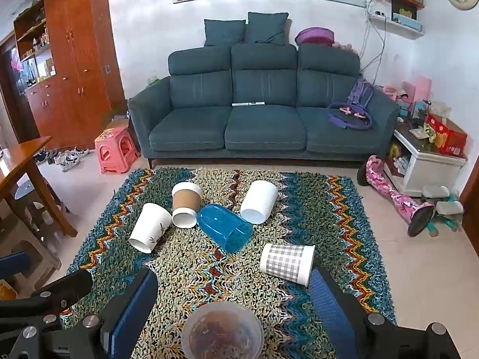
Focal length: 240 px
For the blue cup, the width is 2.5 inches.
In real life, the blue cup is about 4.4 inches long.
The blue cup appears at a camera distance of 17.3 inches.
